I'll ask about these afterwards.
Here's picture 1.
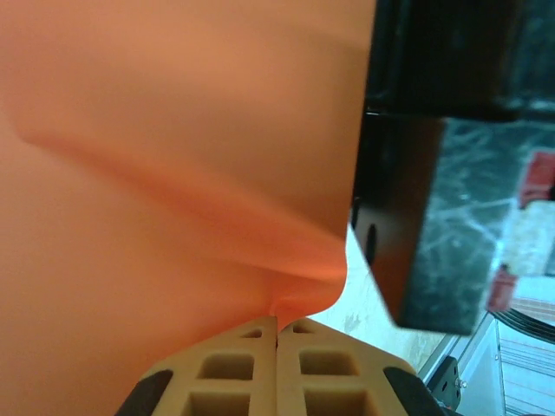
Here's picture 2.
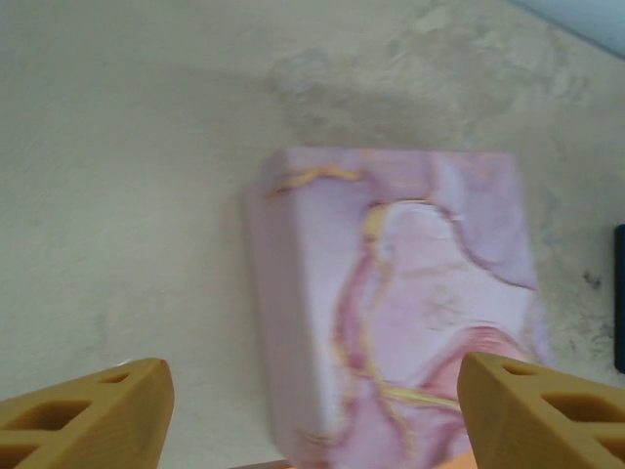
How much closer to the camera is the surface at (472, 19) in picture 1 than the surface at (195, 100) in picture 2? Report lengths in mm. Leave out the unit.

181

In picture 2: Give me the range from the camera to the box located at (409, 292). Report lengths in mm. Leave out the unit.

177

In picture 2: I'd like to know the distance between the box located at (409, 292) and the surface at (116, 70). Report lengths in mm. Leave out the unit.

188

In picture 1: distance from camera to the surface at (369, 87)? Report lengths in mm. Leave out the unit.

62

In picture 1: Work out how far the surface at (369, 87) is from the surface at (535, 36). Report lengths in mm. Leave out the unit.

34

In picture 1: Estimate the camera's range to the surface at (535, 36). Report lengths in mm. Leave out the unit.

29

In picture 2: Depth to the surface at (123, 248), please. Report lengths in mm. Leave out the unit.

188

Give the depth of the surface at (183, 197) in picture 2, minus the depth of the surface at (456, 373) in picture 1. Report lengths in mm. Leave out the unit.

-243

